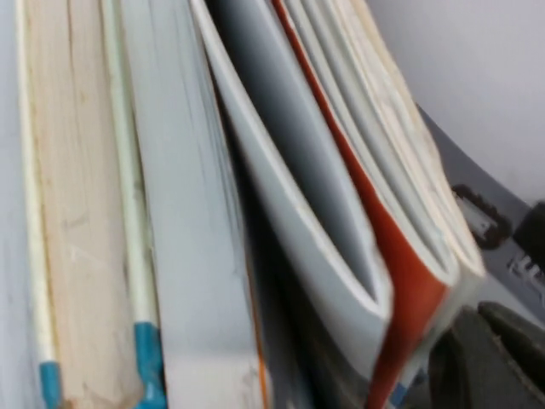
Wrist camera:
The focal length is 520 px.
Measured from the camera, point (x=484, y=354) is 89 mm away.
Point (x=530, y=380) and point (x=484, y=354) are 8 mm apart.
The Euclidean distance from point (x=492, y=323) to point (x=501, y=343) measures 8 mm.
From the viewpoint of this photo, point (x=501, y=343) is 94 mm away.
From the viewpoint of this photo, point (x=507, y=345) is 96 mm away.
